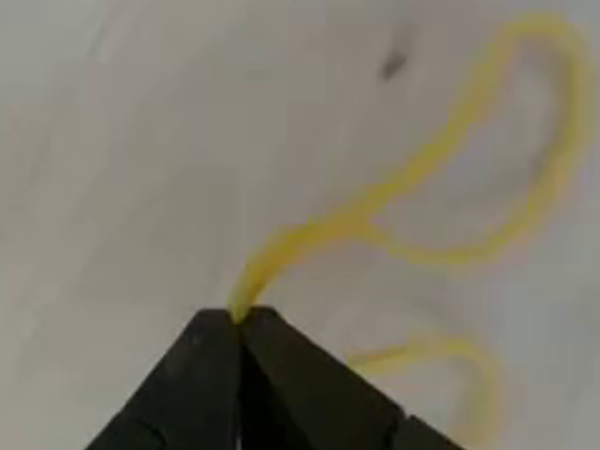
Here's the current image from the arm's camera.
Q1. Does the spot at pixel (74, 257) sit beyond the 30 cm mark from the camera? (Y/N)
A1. N

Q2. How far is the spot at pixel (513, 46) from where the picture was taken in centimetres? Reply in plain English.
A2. 14.0 cm, roughly.

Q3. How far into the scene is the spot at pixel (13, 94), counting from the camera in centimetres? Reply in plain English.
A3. 13.0 cm, roughly.

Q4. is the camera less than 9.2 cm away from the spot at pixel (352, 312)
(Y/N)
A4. N

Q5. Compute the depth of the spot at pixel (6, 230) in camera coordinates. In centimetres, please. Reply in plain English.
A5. 13.5 cm, roughly.

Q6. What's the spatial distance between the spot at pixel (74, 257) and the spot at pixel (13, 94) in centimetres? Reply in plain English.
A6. Estimated: 3.0 cm.

